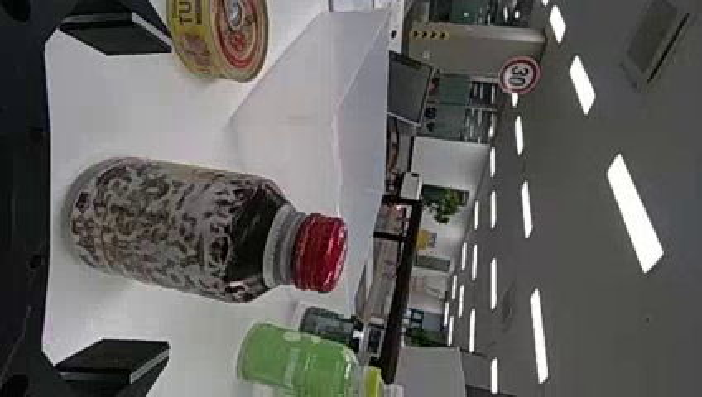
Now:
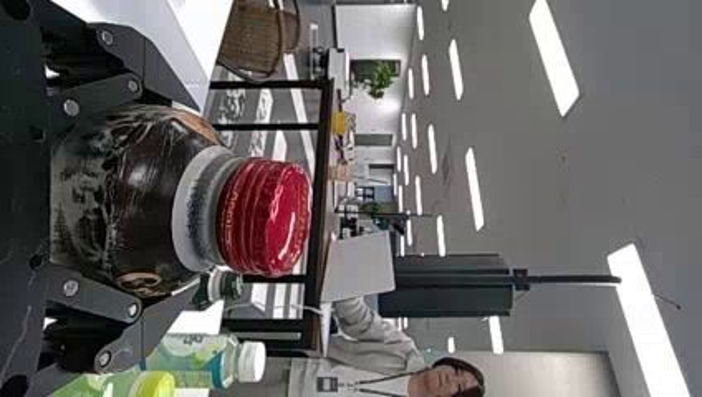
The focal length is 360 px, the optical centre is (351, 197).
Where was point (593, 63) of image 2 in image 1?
[678, 227]
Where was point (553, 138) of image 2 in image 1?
[634, 295]
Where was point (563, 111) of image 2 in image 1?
[646, 268]
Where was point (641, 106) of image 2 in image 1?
out of view
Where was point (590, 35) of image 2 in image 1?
[673, 200]
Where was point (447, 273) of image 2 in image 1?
out of view
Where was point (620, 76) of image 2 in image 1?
out of view
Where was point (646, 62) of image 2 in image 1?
out of view
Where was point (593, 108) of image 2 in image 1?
[681, 272]
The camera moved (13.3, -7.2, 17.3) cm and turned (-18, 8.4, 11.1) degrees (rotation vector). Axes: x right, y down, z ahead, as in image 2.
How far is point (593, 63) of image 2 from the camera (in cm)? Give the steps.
Same point in image 1: (678, 227)
Lens distortion: small
Without the rotation = (678, 227) rotated by (18, -8.4, -11.1) degrees = (594, 60)
Parallax in y = 60 - 63 = -3 px, too small to triangulate
Estimated depth ≈ 259.6 cm
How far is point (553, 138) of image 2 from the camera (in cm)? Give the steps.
Same point in image 1: (634, 295)
Lens distortion: small
Without the rotation = (634, 295) rotated by (18, -8.4, -11.1) degrees = (556, 131)
Parallax in y = 131 - 138 = -7 px, too small to triangulate
Estimated depth ≈ 312.1 cm
